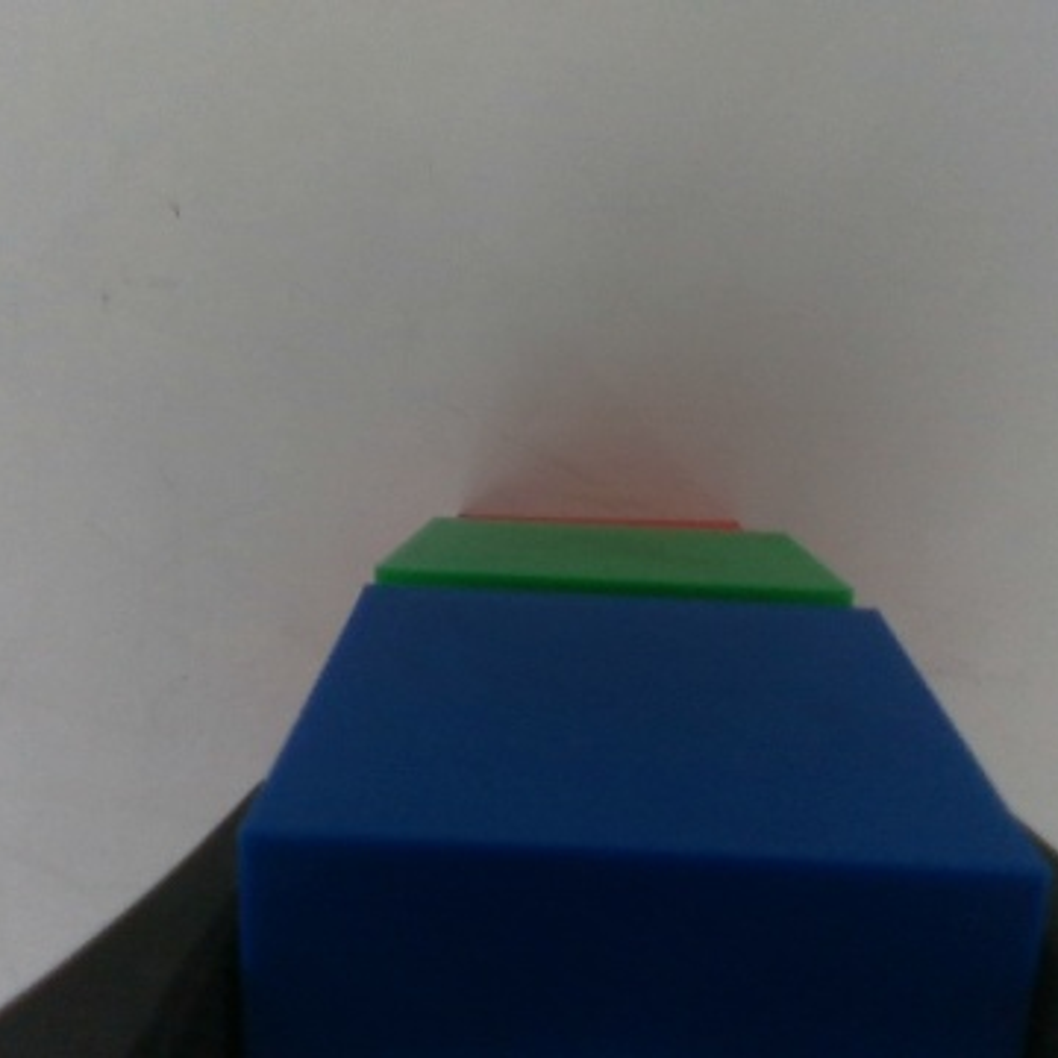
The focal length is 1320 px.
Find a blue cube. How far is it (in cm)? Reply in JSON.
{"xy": [645, 824], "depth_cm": 9.9}
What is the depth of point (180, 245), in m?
0.233
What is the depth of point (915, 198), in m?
0.229
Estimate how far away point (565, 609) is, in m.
0.152
